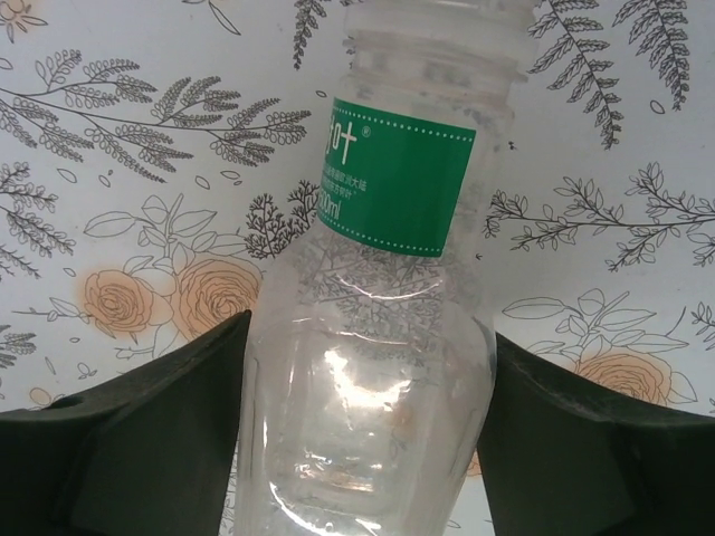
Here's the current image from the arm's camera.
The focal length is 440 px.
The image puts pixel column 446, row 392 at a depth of 0.106 m.
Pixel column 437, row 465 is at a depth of 0.110 m.
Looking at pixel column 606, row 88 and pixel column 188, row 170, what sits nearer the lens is pixel column 606, row 88.
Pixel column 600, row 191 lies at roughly 0.135 m from the camera.
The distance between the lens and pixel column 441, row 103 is 0.084 m.
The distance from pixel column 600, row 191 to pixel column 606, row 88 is 0.030 m.
